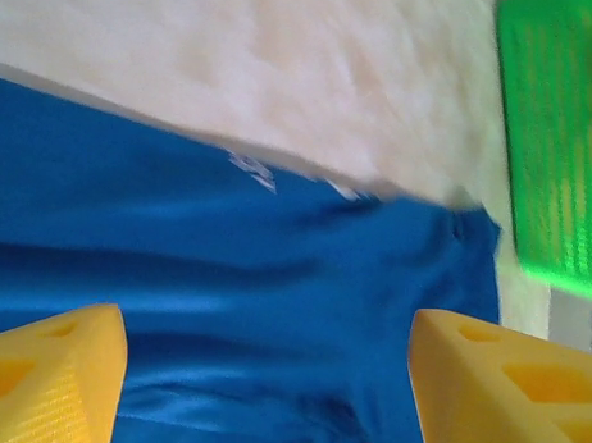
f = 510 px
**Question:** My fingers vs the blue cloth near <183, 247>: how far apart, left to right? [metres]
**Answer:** left: 0.033

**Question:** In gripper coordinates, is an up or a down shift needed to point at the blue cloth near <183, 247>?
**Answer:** down

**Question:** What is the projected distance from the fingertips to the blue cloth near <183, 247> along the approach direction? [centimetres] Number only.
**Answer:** 9.5

